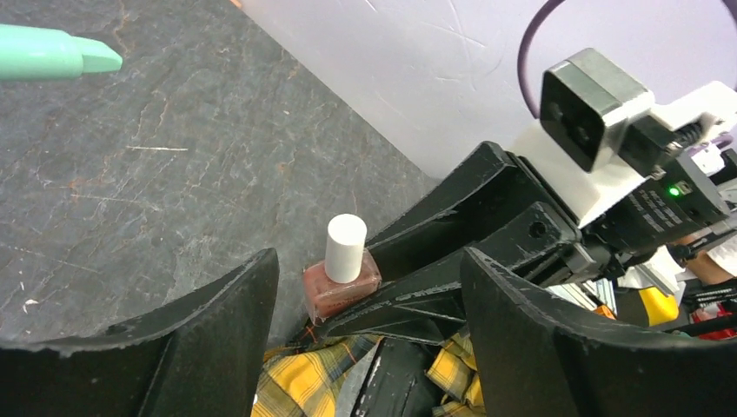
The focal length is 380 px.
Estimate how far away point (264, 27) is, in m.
0.78
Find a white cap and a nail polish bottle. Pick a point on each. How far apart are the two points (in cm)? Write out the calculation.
White cap: pixel (346, 226), depth ≈ 15.1 cm
Nail polish bottle: pixel (341, 278), depth ≈ 16.6 cm
Gap across the image ≈ 2.4 cm
Depth gap = 16.6 - 15.1 = 1.5 cm
Total distance = sqrt(gap across the image^2 + depth gap^2) = sqrt(2.4^2 + 1.5^2) = 2.8 cm
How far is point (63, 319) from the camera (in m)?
0.34
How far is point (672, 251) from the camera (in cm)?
125.6
